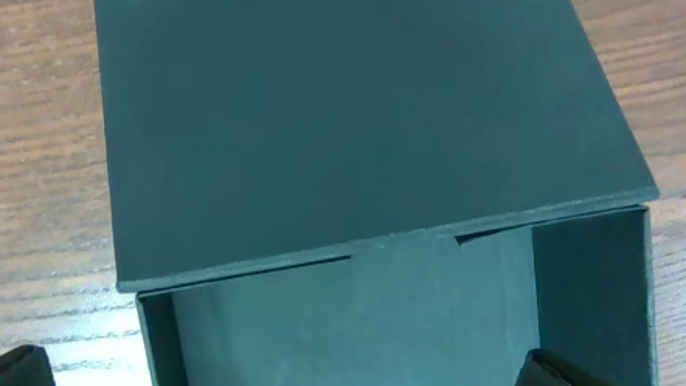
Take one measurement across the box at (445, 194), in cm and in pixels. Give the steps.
True span: about 20.0 cm
Edge pixels: (110, 194), (655, 194)
Span in pixels = 655 - 110 = 545 px
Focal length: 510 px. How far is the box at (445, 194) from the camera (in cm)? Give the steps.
Depth = focal length * true span / span in pixels = 510 * 20.0 / 545 = 18.7 cm
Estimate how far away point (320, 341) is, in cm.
26.6
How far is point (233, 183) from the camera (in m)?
0.181
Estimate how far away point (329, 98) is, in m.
0.193
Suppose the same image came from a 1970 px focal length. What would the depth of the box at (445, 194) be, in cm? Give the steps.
Depth = focal length * true span / span in pixels = 1970 * 20.0 / 545 = 72.3 cm
